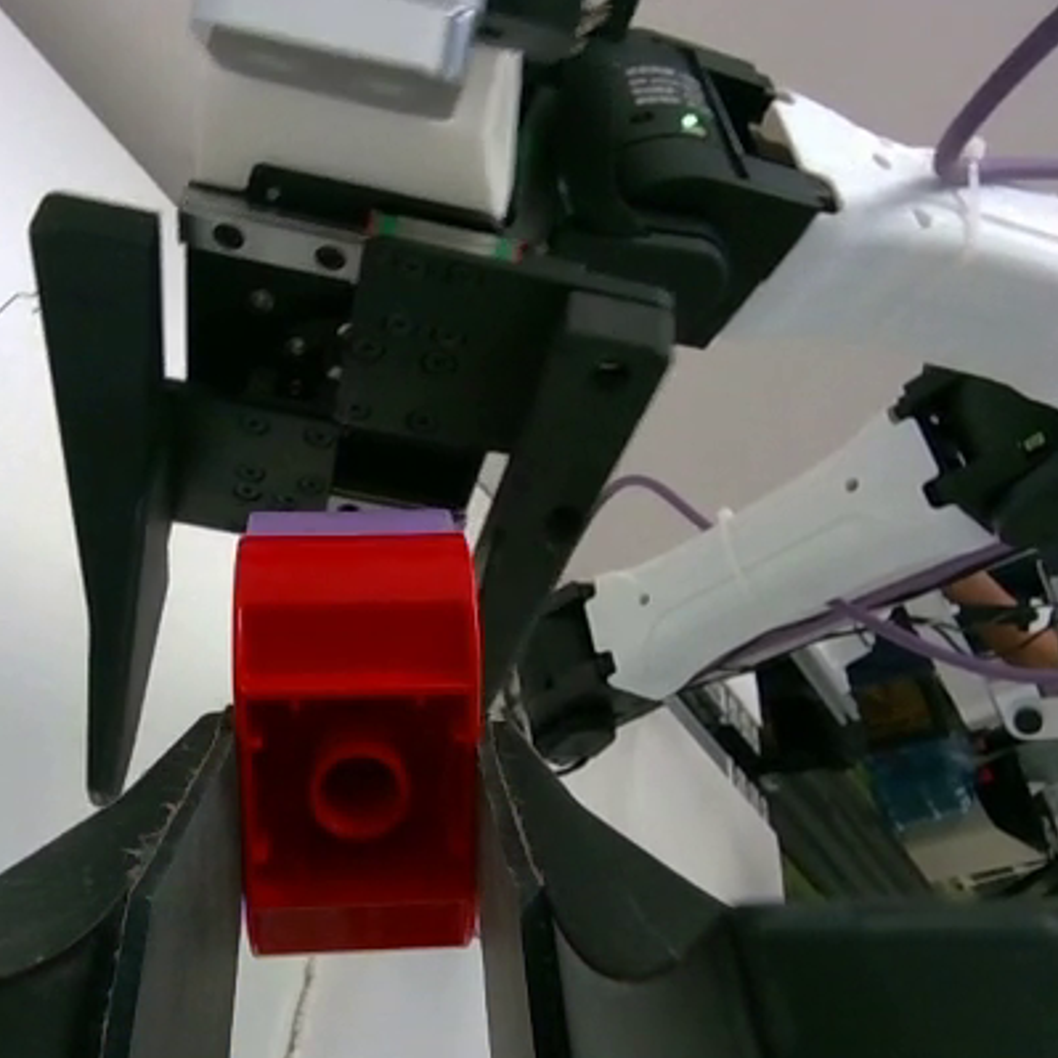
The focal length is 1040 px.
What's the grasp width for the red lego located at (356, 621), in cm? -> roughly 3.1 cm
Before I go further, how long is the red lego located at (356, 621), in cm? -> Somewhere around 6.1 cm.
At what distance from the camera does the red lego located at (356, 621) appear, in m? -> That's 0.134 m.
